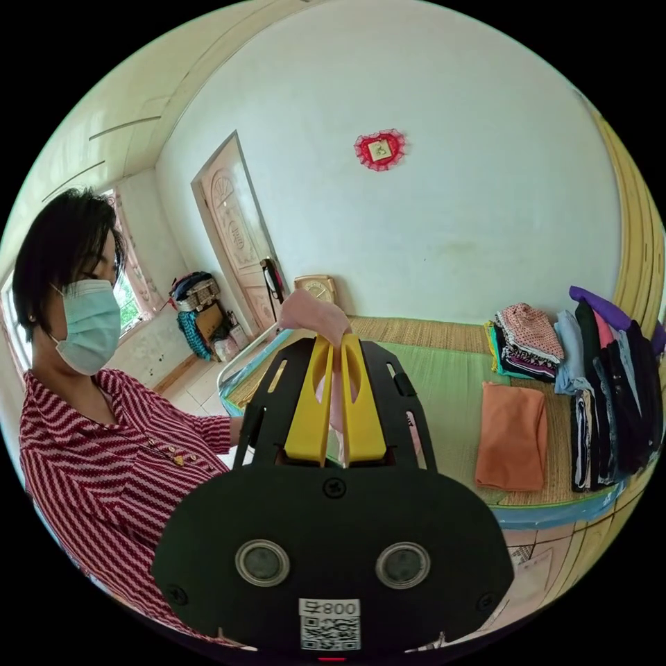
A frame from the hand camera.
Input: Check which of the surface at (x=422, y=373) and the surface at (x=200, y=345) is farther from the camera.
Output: The surface at (x=200, y=345).
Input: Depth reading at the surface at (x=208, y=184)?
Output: 1.72 m.
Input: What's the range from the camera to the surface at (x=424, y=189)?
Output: 0.93 m.
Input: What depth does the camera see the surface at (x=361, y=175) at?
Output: 1.05 m.
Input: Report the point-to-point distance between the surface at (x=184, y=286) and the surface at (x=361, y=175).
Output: 2.62 m.
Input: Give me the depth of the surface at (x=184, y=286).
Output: 2.22 m.
